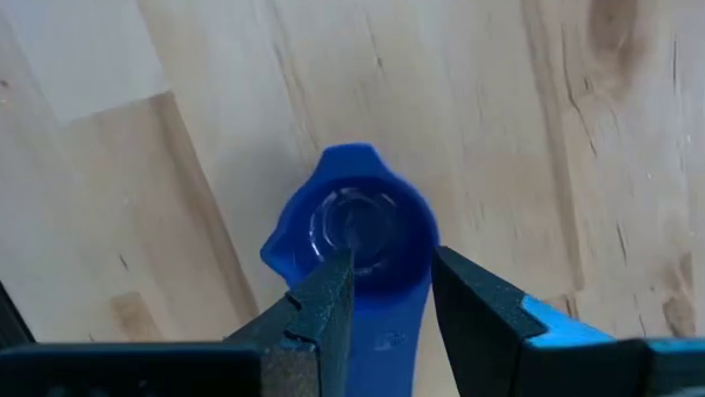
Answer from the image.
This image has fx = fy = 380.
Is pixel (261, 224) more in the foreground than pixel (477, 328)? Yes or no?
no

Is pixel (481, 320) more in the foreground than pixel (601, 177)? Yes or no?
yes

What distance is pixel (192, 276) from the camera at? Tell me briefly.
Close to 15.5 cm.

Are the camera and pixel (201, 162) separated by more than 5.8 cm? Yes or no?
yes

